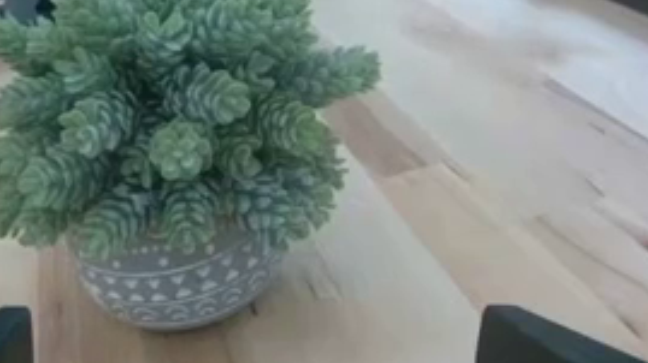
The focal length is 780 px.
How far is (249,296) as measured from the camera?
317mm

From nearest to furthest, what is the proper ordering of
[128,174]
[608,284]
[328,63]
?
1. [128,174]
2. [328,63]
3. [608,284]

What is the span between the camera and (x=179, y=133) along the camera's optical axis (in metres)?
0.257

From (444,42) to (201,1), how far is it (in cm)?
29.7

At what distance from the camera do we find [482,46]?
53.6cm

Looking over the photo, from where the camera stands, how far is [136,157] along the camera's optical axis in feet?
0.868

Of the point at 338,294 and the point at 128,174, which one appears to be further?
the point at 338,294

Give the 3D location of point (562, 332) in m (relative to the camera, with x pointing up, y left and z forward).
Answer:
(-0.018, -0.028, 0.099)

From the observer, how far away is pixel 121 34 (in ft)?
0.869

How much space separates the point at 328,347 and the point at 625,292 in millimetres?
115

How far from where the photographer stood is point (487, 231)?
0.362 meters

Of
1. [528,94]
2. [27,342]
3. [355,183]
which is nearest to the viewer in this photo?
[27,342]

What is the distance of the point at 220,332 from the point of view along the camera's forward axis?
31.9 centimetres

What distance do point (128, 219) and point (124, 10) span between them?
0.073m

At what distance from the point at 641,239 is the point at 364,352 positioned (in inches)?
5.07

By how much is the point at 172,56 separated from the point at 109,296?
10.4 centimetres

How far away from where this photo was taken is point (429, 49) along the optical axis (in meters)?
0.543

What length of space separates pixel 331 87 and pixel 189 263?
8.4cm

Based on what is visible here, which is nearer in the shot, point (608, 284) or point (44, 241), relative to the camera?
point (44, 241)

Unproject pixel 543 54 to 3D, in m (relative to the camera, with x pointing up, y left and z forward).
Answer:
(0.079, -0.132, 0.516)

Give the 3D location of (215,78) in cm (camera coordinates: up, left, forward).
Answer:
(3.5, 3.8, 26.5)

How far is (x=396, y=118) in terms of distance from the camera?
0.464 m
